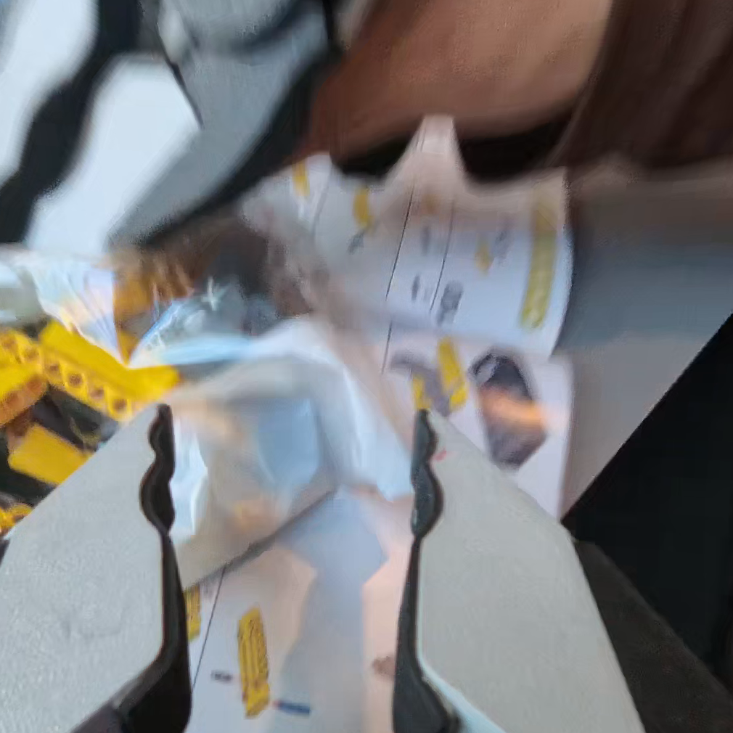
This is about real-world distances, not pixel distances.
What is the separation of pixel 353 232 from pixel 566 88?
89mm

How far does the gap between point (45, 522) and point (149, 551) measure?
1.9cm

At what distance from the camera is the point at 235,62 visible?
5.29 inches

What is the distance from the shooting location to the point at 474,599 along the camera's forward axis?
0.079 metres

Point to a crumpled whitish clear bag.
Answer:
(277, 419)

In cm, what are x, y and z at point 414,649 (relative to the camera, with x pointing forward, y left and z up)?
(7.0, -0.6, -3.6)

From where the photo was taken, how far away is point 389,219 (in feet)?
0.849

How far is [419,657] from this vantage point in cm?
6.9

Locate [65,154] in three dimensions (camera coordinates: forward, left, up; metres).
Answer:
(0.173, 0.088, 0.059)

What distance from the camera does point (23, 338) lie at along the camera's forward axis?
0.539 feet

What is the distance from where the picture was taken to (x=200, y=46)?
13.7 cm

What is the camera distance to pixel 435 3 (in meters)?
0.161

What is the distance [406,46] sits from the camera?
0.163 m

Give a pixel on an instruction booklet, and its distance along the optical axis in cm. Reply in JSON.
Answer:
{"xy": [466, 252], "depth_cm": 25.6}
